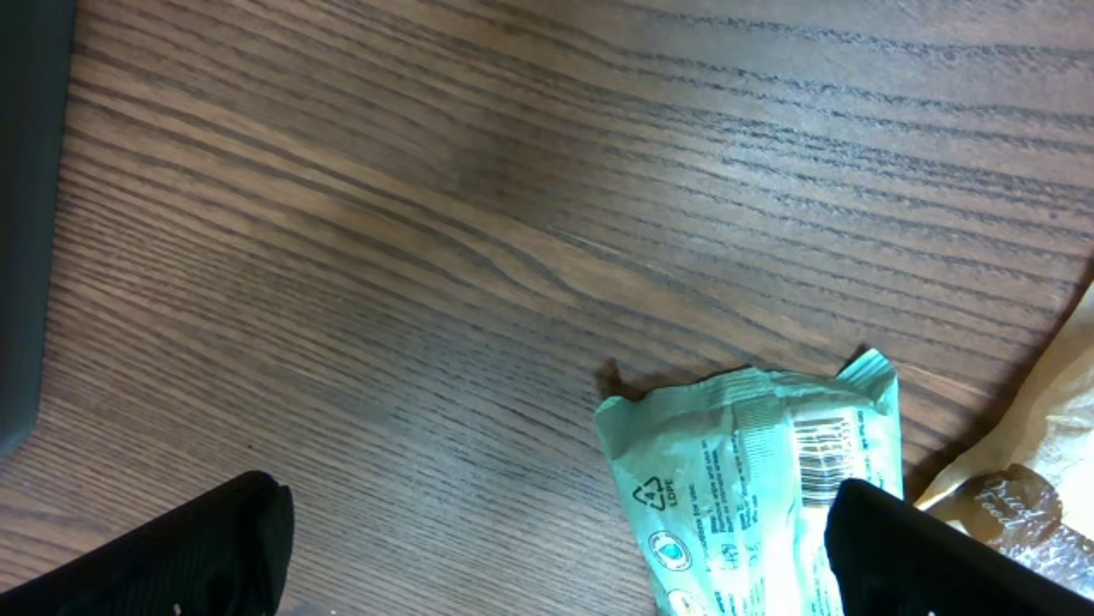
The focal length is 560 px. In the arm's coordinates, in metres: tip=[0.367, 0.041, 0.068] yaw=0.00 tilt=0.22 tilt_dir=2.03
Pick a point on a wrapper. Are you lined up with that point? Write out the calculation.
Wrapper: at (752, 497)
Where the gripper would land: (569, 358)
Gap right in the image ~ 0.051 m
Gap up in the image ~ -0.028 m
Image right, in the arm's axes = (cos(yaw), sin(yaw)) = (cos(0.00), sin(0.00)) = (1.000, 0.000)
Image up, in the arm's axes = (-sin(yaw), cos(yaw)) = (0.000, 1.000)
Move = gap right * image right + gap up * image up = 0.051 * (1.000, 0.000) + (-0.028) * (0.000, 1.000) = (0.051, -0.028) m
New position = tip + move = (0.367, 0.041) + (0.051, -0.028) = (0.418, 0.013) m
Length of the move = sqrt(0.051**2 + (-0.028)**2) = 0.058 m
Lined up (within 0.02 m)? 0.058 >= 0.02, so no
